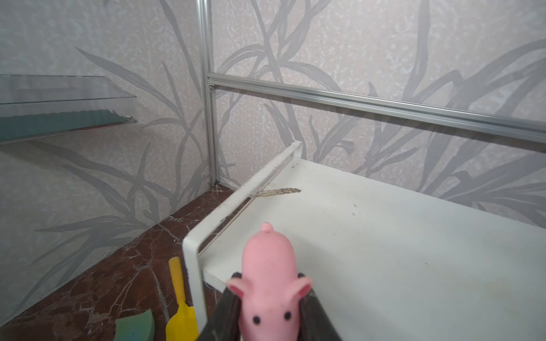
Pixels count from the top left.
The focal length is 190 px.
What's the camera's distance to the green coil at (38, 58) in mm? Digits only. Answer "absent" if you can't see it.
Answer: absent
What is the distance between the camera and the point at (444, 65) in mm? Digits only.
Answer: 391
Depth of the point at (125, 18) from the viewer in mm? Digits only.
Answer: 456
